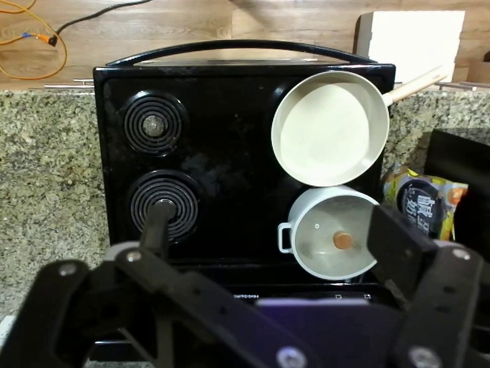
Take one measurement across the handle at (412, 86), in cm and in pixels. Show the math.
Physical size ≈ 15.5 cm
Opposite edges: (384, 100), (446, 70)
Apparent size = √((446 - 384)² + (100 - 70)²) = 69 px
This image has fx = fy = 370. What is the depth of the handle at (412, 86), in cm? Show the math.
Depth = focal length × physical size / apparent size = 370 × 15.5 / 69 = 83.1 cm
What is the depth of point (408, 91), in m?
0.898
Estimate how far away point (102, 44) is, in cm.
172.9
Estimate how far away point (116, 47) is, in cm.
173.4
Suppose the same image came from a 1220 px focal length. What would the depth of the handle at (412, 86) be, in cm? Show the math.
Depth = focal length × physical size / apparent size = 1220 × 15.5 / 69 = 274.1 cm
